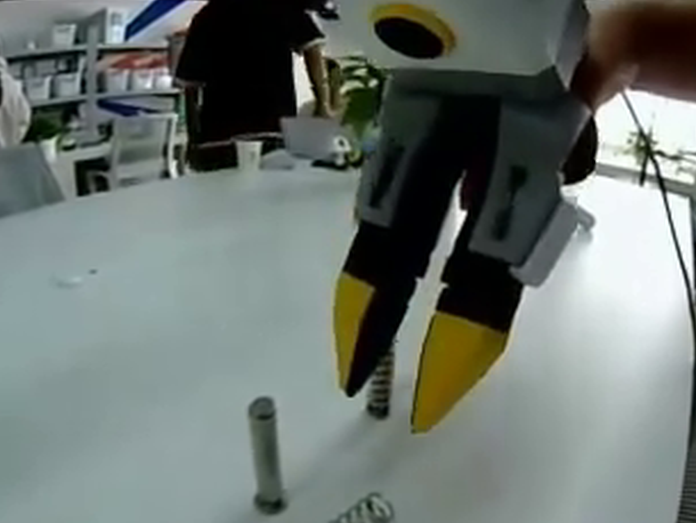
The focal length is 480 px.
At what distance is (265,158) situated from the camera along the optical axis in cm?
138.3

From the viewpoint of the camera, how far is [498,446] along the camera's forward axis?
0.25 m

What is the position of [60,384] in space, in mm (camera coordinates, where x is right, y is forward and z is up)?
(-208, 294, -80)

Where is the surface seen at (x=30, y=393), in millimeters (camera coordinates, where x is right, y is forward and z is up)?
(-228, 281, -85)

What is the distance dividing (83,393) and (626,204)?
1.29 meters

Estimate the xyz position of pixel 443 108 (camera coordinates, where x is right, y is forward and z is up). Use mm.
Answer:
(37, 183, 61)

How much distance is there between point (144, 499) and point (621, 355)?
0.37m

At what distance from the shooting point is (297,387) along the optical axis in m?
0.31

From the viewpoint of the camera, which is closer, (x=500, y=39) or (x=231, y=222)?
(x=500, y=39)

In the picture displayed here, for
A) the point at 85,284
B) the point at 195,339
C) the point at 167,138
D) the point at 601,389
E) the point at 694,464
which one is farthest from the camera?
the point at 167,138

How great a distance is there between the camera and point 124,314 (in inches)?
16.16

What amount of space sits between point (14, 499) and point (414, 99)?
0.28 meters

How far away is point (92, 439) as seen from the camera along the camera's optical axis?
243 mm

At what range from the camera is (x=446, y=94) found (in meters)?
0.18

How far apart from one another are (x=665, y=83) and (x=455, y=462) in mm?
235

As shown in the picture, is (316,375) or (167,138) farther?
(167,138)

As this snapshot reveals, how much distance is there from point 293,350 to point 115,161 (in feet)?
9.45

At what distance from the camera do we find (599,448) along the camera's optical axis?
24.1cm

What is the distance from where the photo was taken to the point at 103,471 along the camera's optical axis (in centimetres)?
21.8

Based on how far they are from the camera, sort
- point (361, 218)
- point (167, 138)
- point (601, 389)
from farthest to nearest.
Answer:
1. point (167, 138)
2. point (601, 389)
3. point (361, 218)

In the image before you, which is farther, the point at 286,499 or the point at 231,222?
the point at 231,222

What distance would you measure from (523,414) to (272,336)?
199mm

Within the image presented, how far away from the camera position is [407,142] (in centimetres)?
19.1
